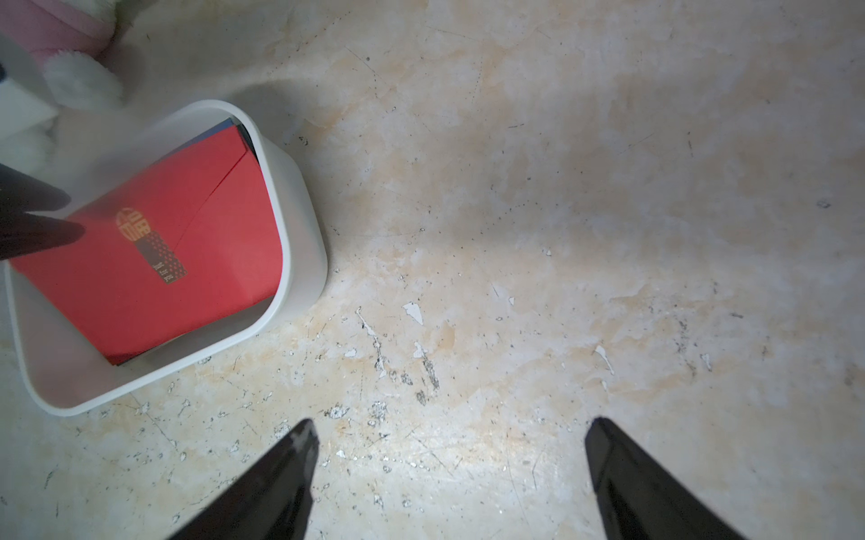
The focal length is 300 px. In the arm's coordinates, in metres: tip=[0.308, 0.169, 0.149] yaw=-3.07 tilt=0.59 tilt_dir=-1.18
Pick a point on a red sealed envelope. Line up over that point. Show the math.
Red sealed envelope: at (225, 261)
Going straight down, the gripper lands at: (481, 353)
Offset right in the image ≈ -0.183 m
Offset up in the image ≈ 0.063 m
Image right, in the arm's axes = (cos(yaw), sin(yaw)) = (cos(-3.07), sin(-3.07)) = (-0.997, -0.072)
Image up, in the arm's axes = (-sin(yaw), cos(yaw)) = (0.072, -0.997)
Move = offset right × image right + offset up × image up = -0.183 × (-0.997, -0.072) + 0.063 × (0.072, -0.997) = (0.187, -0.050) m
New position = tip + move = (0.308, 0.169) + (0.187, -0.050) = (0.495, 0.119) m
Distance to move = √(0.187² + (-0.050)²) = 0.194 m
Lined up before moving (within 0.02 m)? 0.194 ≥ 0.02, so no
